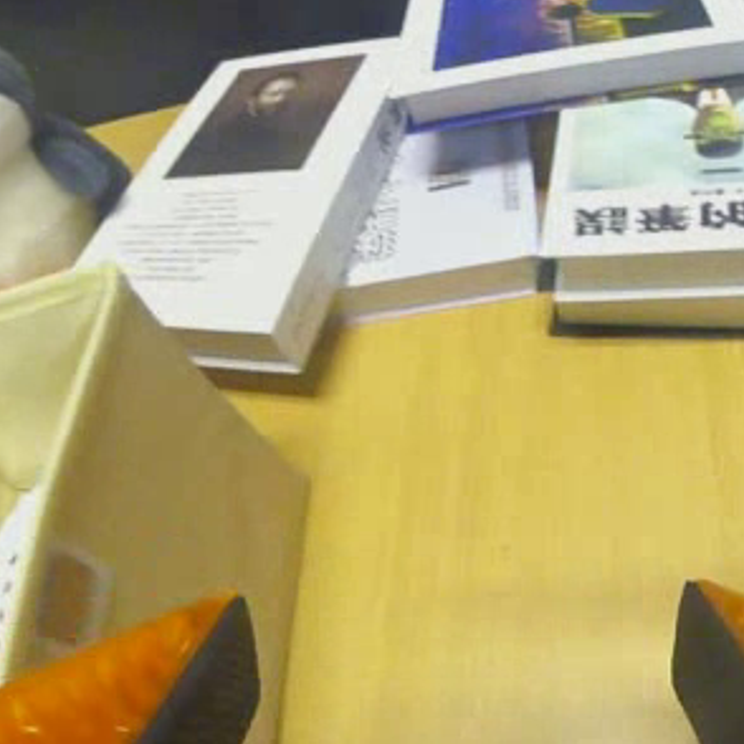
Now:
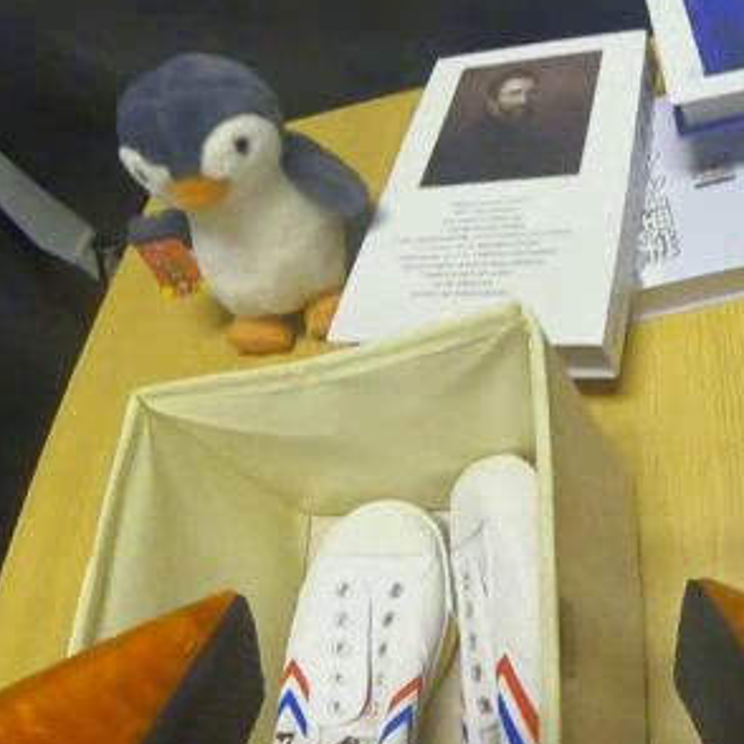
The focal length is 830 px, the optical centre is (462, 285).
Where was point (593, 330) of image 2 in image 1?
[264, 319]
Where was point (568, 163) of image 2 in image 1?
[297, 158]
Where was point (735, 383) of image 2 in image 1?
[433, 392]
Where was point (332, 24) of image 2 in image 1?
[158, 29]
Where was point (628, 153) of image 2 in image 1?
[355, 150]
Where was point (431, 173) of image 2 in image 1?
[179, 165]
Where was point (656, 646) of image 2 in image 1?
[299, 656]
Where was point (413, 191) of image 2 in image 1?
[158, 181]
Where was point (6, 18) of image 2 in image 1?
out of view
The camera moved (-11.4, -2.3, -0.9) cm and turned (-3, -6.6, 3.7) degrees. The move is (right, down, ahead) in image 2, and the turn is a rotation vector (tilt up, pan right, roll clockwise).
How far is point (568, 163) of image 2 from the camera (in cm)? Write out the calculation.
Same point in image 1: (297, 158)
Lens distortion: too large to triangulate
Depth ~ 49.6 cm
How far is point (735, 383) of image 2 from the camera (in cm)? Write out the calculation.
Same point in image 1: (433, 392)
Lens distortion: too large to triangulate
Depth ~ 43.1 cm
